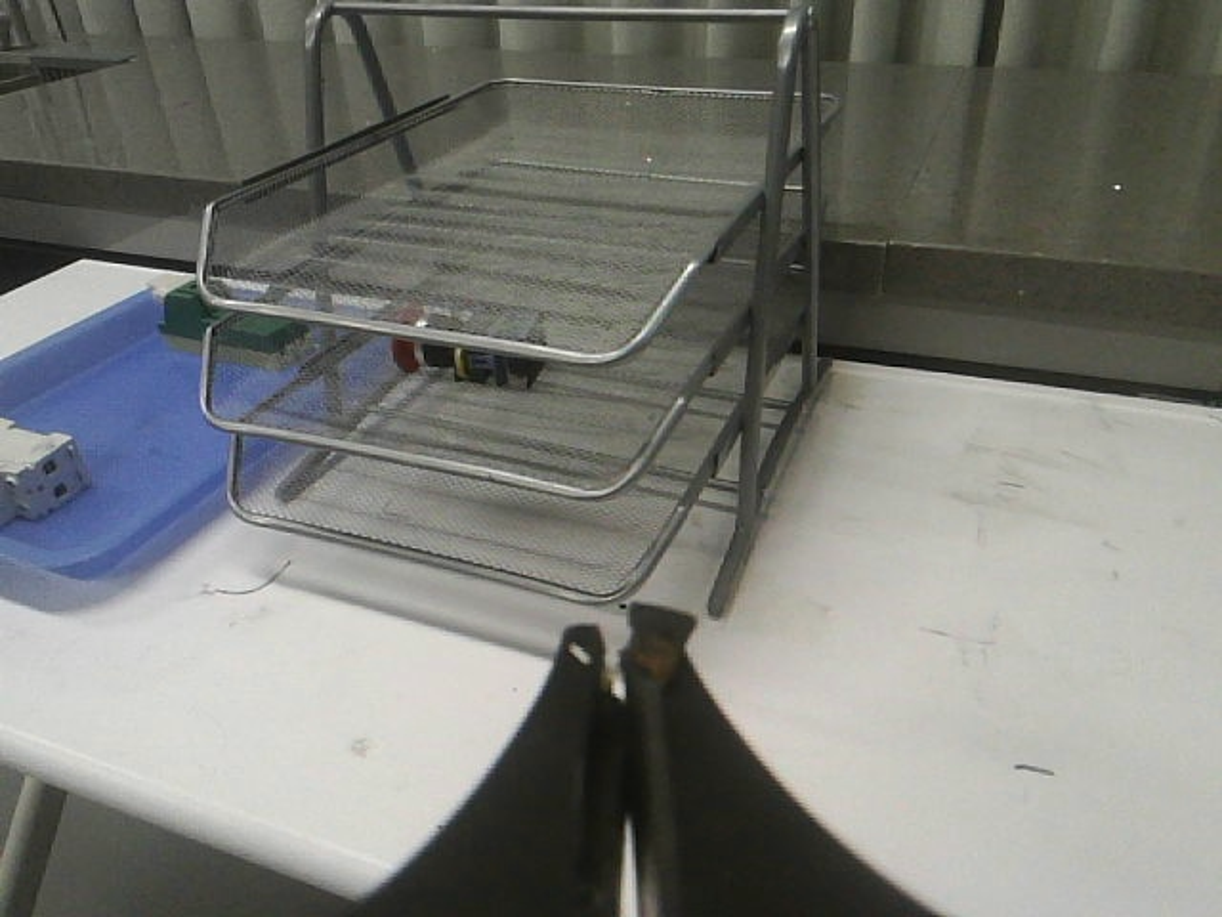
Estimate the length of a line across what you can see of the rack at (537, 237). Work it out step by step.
True size ≈ 36.0 cm
Opposite edges: (198, 275), (815, 314)
Size in the image = √((815 − 198)² + (314 − 275)²) = 618 px
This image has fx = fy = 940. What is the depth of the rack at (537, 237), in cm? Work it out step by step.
Distance from the camera = focal length × true size ÷ size in the image = 940 × 36.0 ÷ 618 = 54.8 cm
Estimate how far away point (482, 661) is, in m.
0.457
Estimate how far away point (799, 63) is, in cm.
44.3
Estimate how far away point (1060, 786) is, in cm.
38.7
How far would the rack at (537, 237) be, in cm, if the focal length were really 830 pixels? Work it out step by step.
Distance from the camera = focal length × true size ÷ size in the image = 830 × 36.0 ÷ 618 = 48.3 cm
